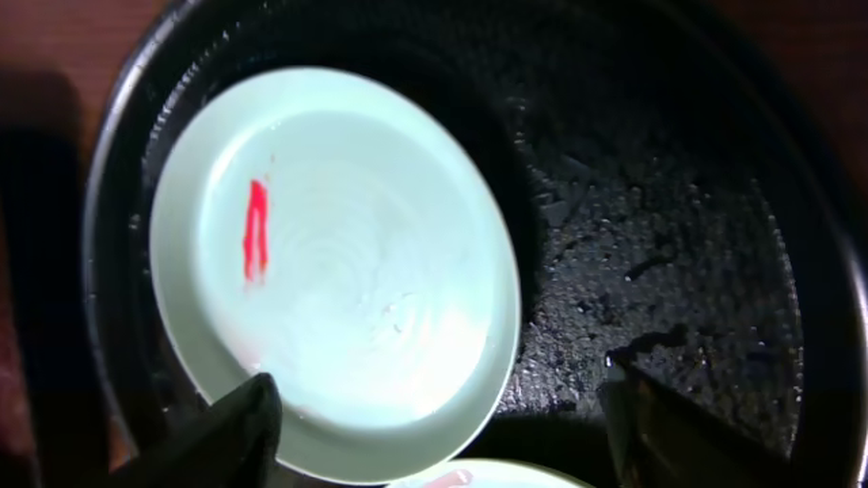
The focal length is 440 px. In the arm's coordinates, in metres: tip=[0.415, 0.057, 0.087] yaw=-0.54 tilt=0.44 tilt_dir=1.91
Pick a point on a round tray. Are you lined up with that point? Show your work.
Round tray: pixel (680, 271)
Where the gripper would land: (502, 302)
Offset right in the image ≈ 0.062 m
Offset up in the image ≈ 0.015 m
Image right, in the arm's axes = (cos(yaw), sin(yaw)) = (cos(-0.54), sin(-0.54)) = (0.858, -0.514)
Image up, in the arm's axes = (-sin(yaw), cos(yaw)) = (0.514, 0.858)
Move = offset right · image right + offset up · image up = 0.062 · (0.858, -0.514) + 0.015 · (0.514, 0.858) = (0.061, -0.019) m
New position = tip + move = (0.415, 0.057) + (0.061, -0.019) = (0.476, 0.038) m
Distance to move = √(0.061² + (-0.019)²) = 0.064 m
Lined up (within 0.02 m)? 0.064 ≥ 0.02, so no
